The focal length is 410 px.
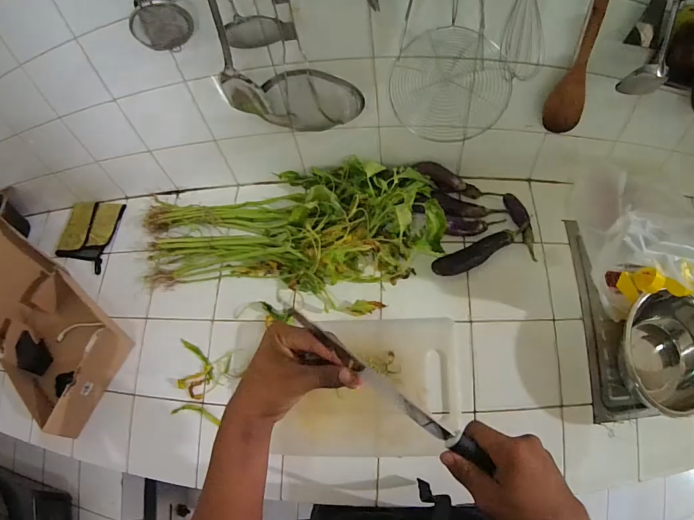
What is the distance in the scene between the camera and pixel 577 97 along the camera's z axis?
544 millimetres

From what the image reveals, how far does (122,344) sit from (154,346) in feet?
0.228

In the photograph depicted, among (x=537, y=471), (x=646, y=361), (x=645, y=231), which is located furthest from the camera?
(x=646, y=361)

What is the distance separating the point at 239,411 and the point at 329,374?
0.104 meters

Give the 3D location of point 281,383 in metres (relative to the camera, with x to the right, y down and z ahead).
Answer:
(-0.060, 0.110, 0.354)

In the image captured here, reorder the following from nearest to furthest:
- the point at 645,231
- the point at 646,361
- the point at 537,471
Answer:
the point at 537,471 < the point at 645,231 < the point at 646,361

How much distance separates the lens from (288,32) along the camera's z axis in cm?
48.8

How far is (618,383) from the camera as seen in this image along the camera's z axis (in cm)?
58.3

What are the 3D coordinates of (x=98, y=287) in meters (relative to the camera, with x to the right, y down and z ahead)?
(-0.555, 0.051, 0.793)

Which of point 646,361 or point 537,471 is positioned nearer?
point 537,471

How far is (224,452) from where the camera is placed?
36.0cm

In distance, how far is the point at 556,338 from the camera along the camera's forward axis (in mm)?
635

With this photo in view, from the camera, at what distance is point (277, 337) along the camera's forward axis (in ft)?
1.221

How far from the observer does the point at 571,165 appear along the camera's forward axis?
72.2 cm

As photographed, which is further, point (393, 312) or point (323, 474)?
point (393, 312)

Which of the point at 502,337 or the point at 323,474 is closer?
the point at 323,474

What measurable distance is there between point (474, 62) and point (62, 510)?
1283mm

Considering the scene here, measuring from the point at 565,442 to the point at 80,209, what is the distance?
117.6 centimetres

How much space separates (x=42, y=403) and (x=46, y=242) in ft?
1.680

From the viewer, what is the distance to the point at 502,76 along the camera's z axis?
1.720ft

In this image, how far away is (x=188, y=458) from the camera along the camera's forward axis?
0.608 m

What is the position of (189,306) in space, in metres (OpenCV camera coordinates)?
(-0.303, 0.086, 0.745)

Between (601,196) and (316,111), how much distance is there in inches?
20.95
